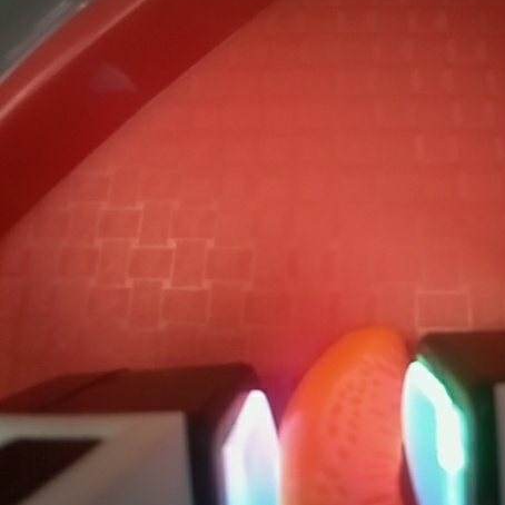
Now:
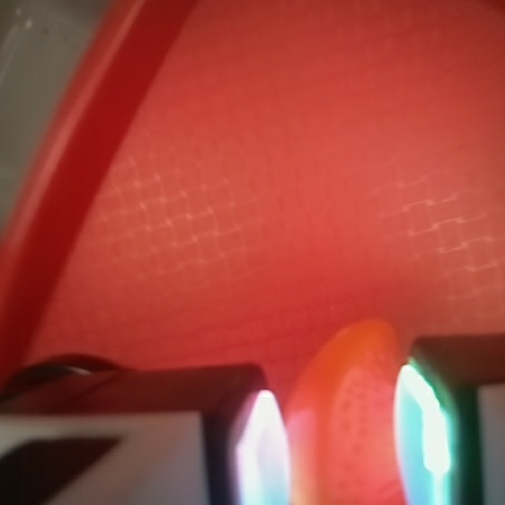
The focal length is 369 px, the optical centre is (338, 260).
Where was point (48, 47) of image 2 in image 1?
out of view
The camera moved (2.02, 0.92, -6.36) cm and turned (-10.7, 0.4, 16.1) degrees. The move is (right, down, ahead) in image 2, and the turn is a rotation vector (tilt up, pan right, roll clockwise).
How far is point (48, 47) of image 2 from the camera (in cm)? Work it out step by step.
Same point in image 1: out of view, so can't triangulate
Estimated depth ≈ 18.4 cm
